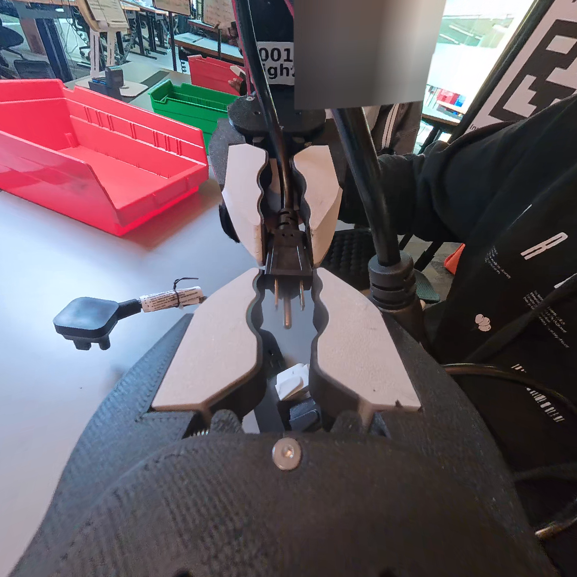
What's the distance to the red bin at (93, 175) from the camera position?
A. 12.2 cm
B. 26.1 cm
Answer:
B
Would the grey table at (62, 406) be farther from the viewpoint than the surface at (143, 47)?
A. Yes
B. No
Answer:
B
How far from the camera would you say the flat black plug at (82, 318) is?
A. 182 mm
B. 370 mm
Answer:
A
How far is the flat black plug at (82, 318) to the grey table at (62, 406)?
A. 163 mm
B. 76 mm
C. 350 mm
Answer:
B
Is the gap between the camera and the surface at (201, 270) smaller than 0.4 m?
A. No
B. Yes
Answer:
B
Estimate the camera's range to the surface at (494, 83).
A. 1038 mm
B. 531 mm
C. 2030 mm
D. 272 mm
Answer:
B
